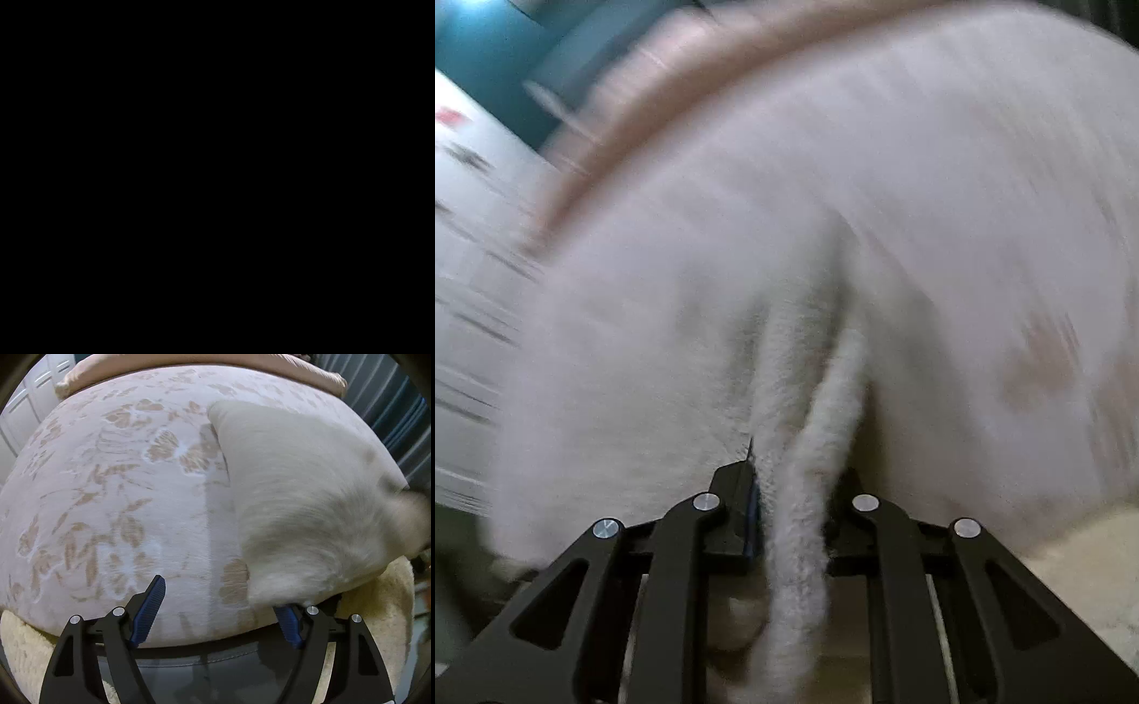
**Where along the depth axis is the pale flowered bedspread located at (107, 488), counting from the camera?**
roughly 16.1 centimetres

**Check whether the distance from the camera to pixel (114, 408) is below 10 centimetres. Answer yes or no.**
no

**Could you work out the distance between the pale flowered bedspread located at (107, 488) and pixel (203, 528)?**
roughly 12.6 centimetres

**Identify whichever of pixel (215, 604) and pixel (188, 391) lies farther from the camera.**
pixel (188, 391)

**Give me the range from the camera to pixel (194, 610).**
roughly 13.2 centimetres

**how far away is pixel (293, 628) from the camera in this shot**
roughly 6.6 centimetres

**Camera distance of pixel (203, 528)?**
roughly 15.9 centimetres

